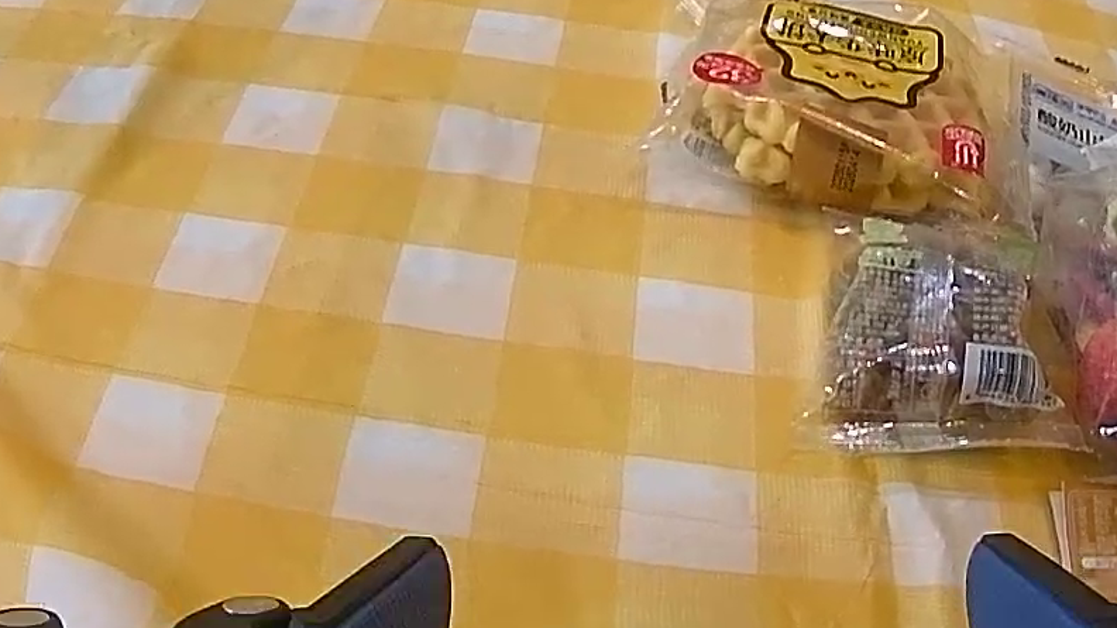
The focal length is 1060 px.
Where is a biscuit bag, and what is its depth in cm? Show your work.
Pixel: (814, 102)
Edges: (664, 82), (1004, 125)
Size in pixels = sqrt((1004 - 664)^2 + (125 - 82)^2) = 343 px
Real size: about 10.5 cm
Distance from the camera = focal length * real size / size in pixels = 1060 * 10.5 / 343 = 32.4 cm
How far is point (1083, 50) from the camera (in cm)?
40.3
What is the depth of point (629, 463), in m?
0.25
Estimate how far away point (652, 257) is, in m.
0.29
